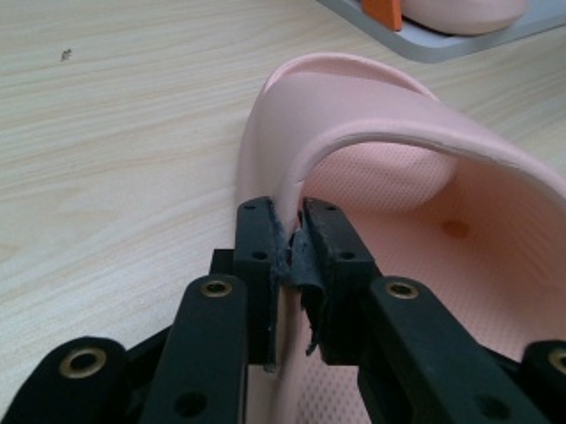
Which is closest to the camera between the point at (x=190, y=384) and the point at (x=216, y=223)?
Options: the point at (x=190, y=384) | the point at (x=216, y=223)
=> the point at (x=190, y=384)
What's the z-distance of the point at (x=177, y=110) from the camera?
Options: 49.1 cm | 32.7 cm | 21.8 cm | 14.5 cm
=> 21.8 cm
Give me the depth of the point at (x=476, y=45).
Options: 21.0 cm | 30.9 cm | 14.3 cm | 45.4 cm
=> 30.9 cm
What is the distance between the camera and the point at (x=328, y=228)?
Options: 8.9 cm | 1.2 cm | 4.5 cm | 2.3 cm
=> 8.9 cm
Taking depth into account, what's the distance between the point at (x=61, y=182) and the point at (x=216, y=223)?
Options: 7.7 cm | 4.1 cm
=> 7.7 cm
